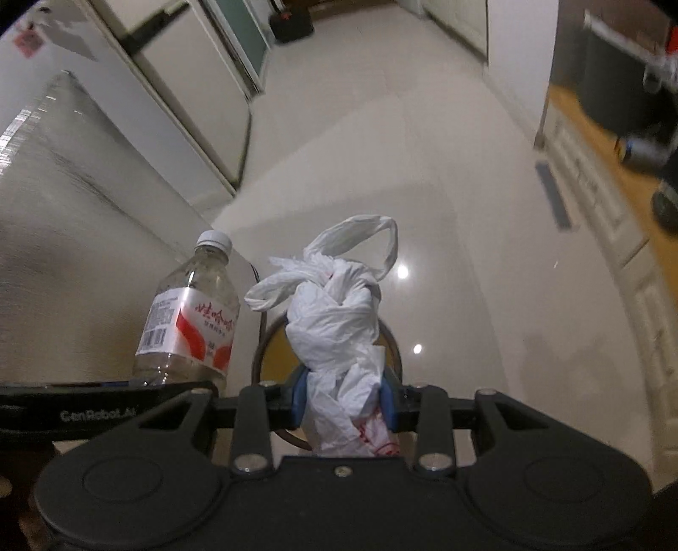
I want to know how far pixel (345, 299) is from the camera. Roughly 0.140 m
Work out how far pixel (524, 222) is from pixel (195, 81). Roughly 1.116 m
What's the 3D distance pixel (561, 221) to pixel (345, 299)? Roughly 0.868 m
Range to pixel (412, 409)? Roughly 0.092 m
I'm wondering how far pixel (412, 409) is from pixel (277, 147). Roughly 1.212 m
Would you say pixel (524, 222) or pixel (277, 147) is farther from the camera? Pixel (277, 147)
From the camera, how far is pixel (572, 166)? Roughly 0.671 m
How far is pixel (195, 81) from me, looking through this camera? Roughly 0.781 m
